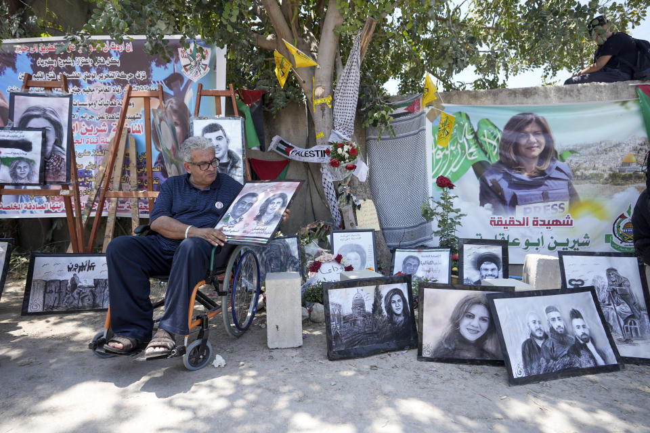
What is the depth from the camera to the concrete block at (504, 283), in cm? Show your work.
Edge pixels: (482, 279), (535, 289)
Actual size across the line of sight ≈ 37.2 cm
Size in the image = √((535 − 482)² + (289 − 279)²) = 54 px
Focal length ≈ 430 px
Depth = focal length × actual size / size in the image = 430 × 37.2 / 54 = 296.2 cm
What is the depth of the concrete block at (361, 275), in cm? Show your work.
Edge pixels: (339, 278), (382, 274)
Actual size across the line of sight ≈ 32.3 cm
Size in the image = √((382 − 339)² + (278 − 274)²) = 43 px
Depth = focal length × actual size / size in the image = 430 × 32.3 / 43 = 323.0 cm
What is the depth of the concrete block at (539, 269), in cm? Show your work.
Edge pixels: (522, 272), (560, 272)
Actual size across the line of sight ≈ 29.3 cm
Size in the image = 560 − 522 = 38 px
Depth = focal length × actual size / size in the image = 430 × 29.3 / 38 = 331.6 cm
